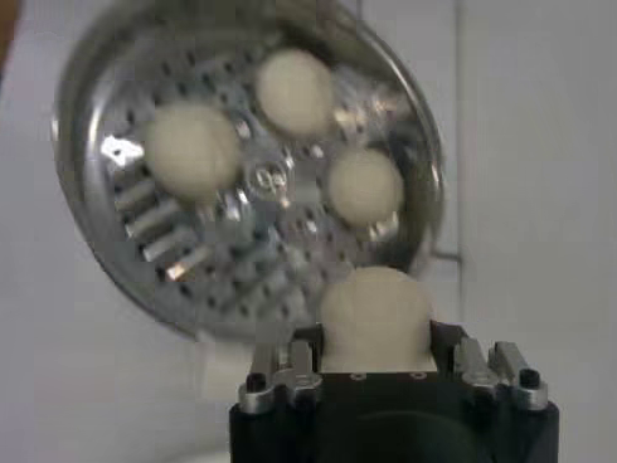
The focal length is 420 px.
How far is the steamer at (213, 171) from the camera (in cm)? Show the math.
Real size ≈ 29.1 cm
Endpoints: (57, 171), (443, 171)
Size in the image = 443 − 57 = 386 px
Distance = focal length × real size / size in the image = 420 × 29.1 / 386 = 31.7 cm
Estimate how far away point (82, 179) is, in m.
0.296
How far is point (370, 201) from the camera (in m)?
0.375
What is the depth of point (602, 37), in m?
0.491
